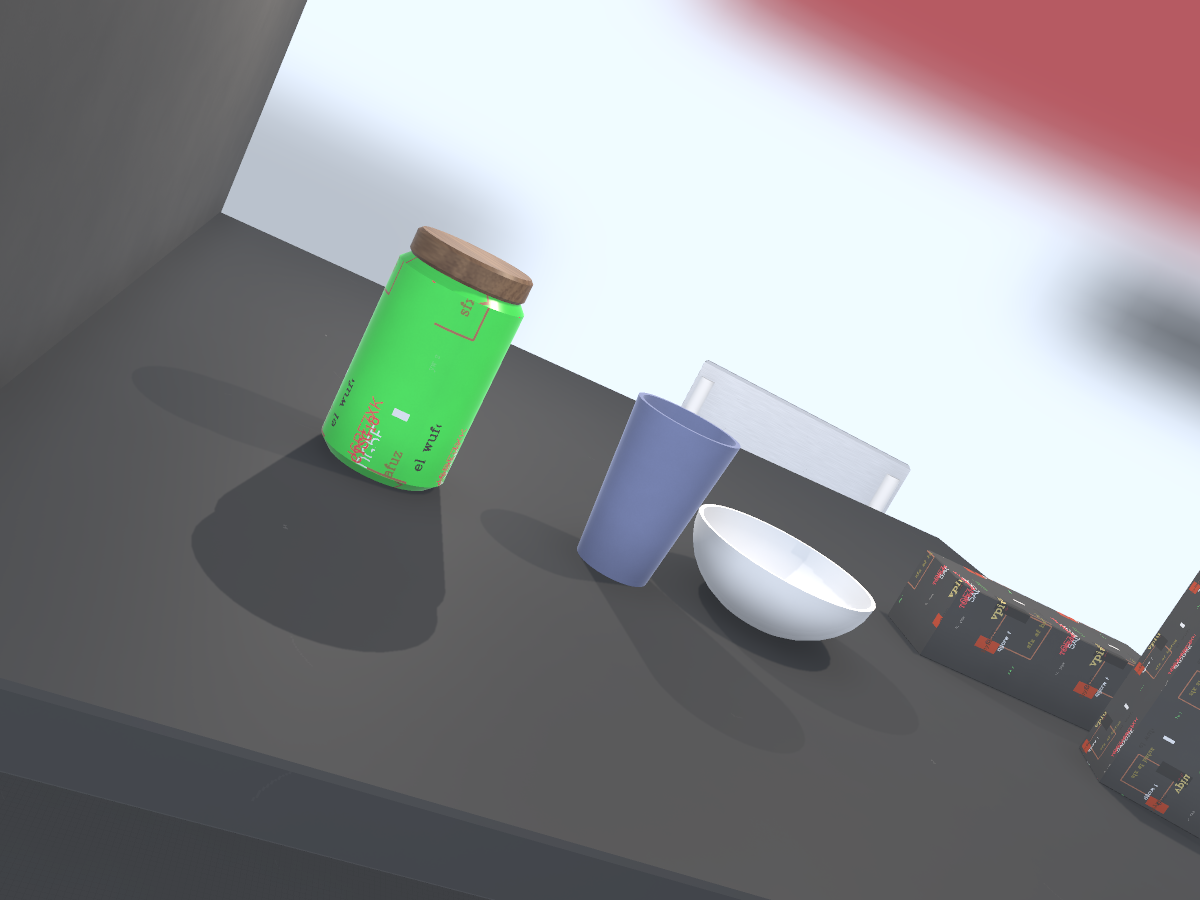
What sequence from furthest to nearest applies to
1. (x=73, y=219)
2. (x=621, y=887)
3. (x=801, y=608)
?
1. (x=801, y=608)
2. (x=73, y=219)
3. (x=621, y=887)

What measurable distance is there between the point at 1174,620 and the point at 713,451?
0.386m

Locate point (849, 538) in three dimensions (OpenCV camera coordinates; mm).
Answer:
(264, 94, 1091)

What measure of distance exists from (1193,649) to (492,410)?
1.769 feet

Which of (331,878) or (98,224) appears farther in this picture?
(331,878)

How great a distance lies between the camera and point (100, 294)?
0.602m

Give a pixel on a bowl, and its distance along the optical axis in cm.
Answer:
(769,591), 61.9 cm

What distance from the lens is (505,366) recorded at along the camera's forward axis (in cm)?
105.6

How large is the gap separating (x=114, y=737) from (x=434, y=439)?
290 mm

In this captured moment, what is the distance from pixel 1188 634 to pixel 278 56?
3.040 ft

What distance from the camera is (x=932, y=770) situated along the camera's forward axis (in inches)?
22.68

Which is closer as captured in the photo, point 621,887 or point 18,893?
point 621,887

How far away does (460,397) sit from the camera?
1.868 feet

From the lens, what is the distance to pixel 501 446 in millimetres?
767

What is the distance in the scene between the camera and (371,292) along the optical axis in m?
1.077

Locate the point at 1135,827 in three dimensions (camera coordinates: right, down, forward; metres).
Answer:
(0.341, 0.240, 0.656)

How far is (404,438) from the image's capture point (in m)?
0.565

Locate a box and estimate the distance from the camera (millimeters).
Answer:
(1010,641), 794 millimeters

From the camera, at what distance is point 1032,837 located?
555 millimetres
